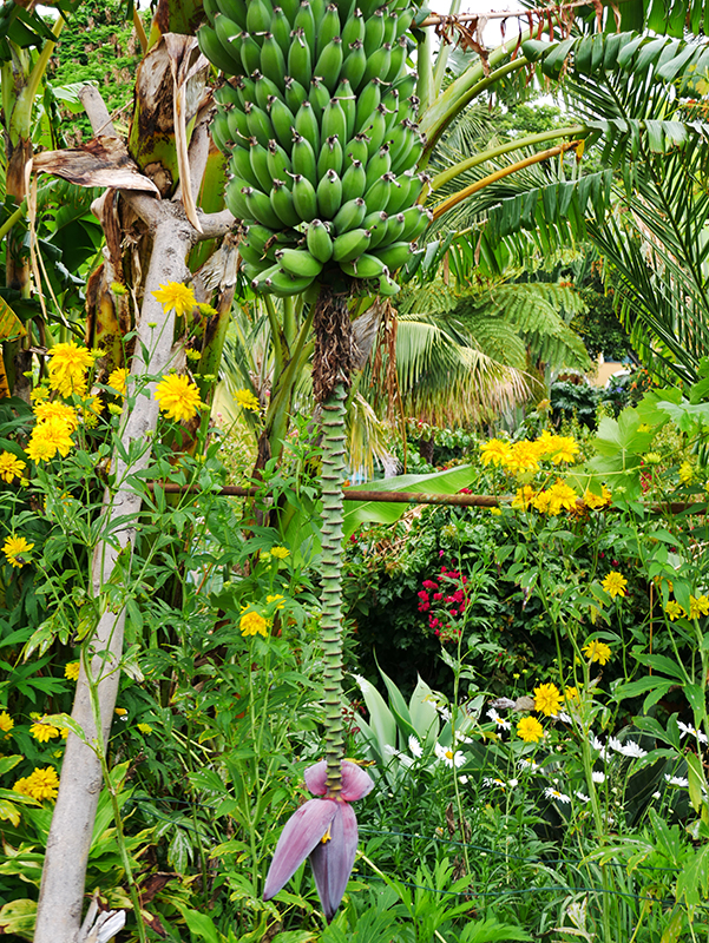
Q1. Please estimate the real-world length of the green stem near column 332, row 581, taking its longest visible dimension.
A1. Approx. 0.65 metres

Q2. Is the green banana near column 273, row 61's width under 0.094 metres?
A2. Yes

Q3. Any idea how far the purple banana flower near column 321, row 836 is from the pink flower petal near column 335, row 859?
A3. Approx. 0.06 metres

